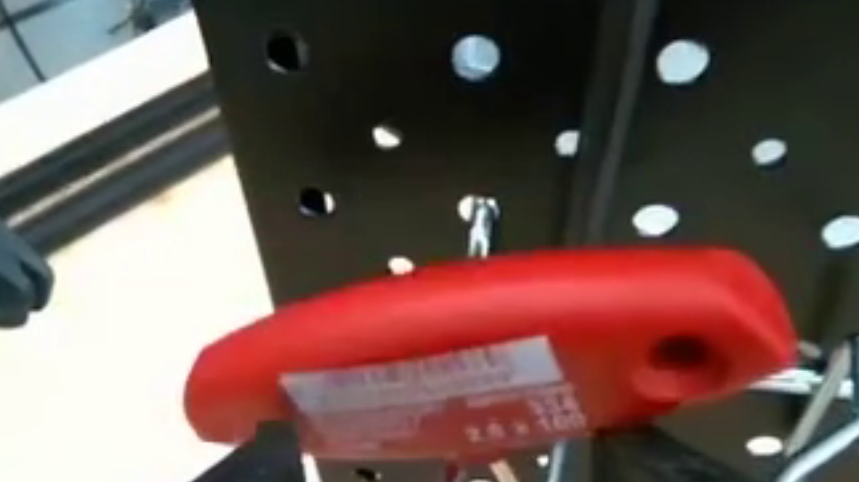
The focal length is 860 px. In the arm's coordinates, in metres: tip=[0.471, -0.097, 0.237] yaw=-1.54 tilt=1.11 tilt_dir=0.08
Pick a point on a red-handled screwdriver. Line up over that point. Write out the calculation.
Red-handled screwdriver: pixel (495, 368)
Spot straight below the gripper: (461, 452)
Offset right in the image ≈ 0.005 m
Offset up in the image ≈ -0.003 m
Image right, in the arm's axes = (cos(yaw), sin(yaw)) = (cos(-1.54), sin(-1.54)) = (0.031, -1.000)
Image up, in the arm's axes = (-sin(yaw), cos(yaw)) = (1.000, 0.031)
Move = offset right * image right + offset up * image up = 0.005 * (0.031, -1.000) + (-0.003) * (1.000, 0.031) = (-0.003, -0.005) m
New position = tip + move = (0.471, -0.097) + (-0.003, -0.005) = (0.468, -0.102) m
Distance to move = sqrt((-0.003)^2 + (-0.005)^2) = 0.006 m
Lined up before moving (within 0.02 m)? 0.006 < 0.02, so yes
